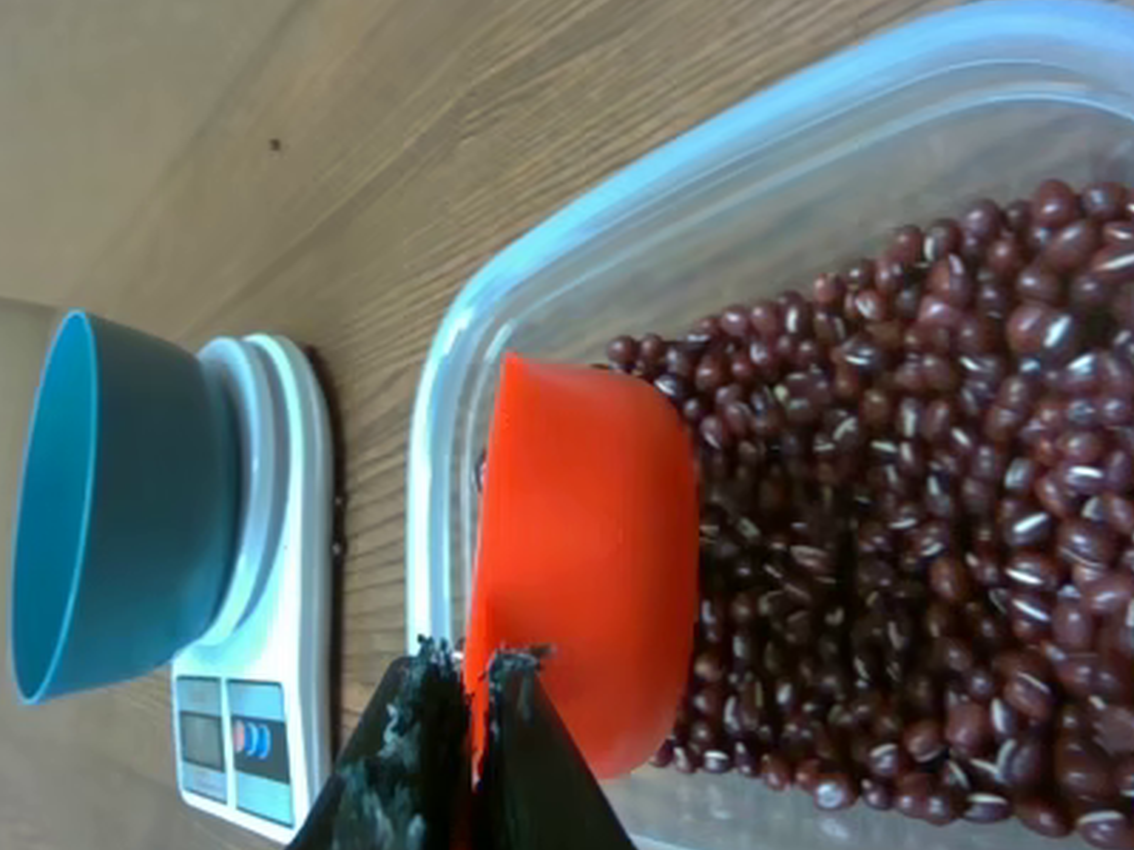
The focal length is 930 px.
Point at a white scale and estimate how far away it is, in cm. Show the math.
Pixel: (251, 675)
Endpoints: (251, 336), (251, 828)
Span in pixels = 828 − 336 = 492 px
Actual span ≈ 21.1 cm
Depth = focal length × actual span ÷ span in pixels = 930 × 21.1 ÷ 492 = 39.9 cm
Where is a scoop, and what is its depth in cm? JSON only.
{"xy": [586, 550], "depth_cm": 11.6}
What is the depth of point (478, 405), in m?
0.200
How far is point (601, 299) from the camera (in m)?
0.183
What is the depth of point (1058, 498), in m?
0.140
